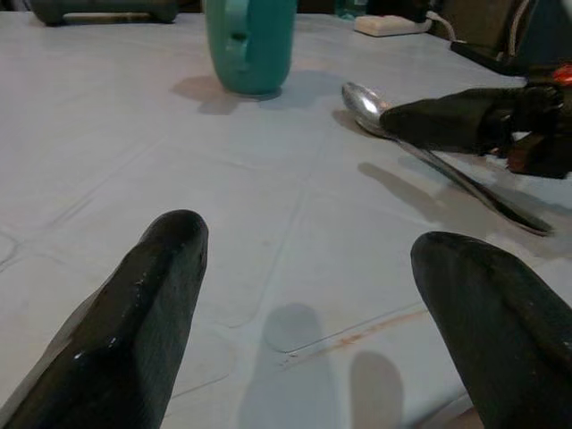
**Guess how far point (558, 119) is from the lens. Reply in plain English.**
The camera is 18.0 cm from point (558, 119).

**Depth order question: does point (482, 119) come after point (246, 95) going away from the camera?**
Nope

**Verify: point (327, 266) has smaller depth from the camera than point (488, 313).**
Nope

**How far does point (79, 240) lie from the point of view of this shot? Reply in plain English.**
About 16.5 cm from the camera.

